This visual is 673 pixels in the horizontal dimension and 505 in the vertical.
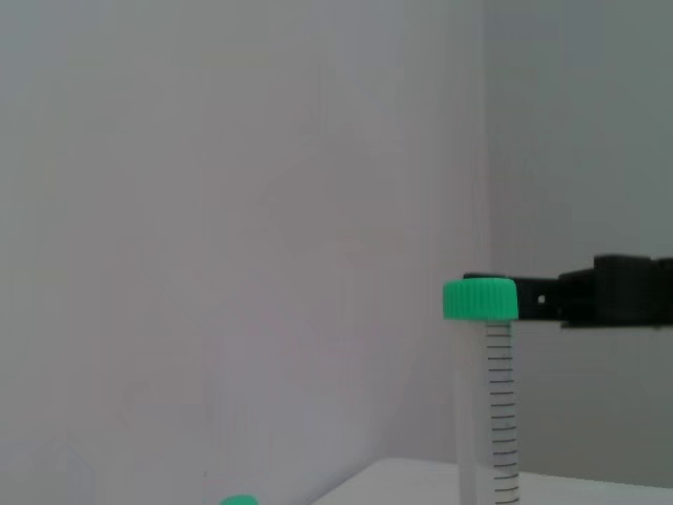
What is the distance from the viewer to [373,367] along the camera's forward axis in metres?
0.72

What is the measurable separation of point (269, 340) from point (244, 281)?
6.2 centimetres

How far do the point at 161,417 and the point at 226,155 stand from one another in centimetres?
21.6

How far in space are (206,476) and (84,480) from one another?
0.11 meters

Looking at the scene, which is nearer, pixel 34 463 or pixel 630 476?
pixel 34 463

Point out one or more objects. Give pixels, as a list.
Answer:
- tube (494,420)

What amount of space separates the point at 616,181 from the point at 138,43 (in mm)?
702

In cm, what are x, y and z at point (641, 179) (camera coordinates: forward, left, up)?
(88.9, -42.9, 10.4)

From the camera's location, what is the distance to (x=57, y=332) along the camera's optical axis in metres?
0.40

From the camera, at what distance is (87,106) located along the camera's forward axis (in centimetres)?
42.7

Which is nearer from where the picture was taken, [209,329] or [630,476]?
[209,329]

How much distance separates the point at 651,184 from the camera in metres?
0.88

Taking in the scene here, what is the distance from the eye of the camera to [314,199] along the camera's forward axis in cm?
64.0

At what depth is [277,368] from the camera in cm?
57.9

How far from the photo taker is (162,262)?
47.3 cm

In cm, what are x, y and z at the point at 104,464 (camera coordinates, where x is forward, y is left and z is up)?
(42.7, 14.8, -13.8)

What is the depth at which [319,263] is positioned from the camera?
0.64 m
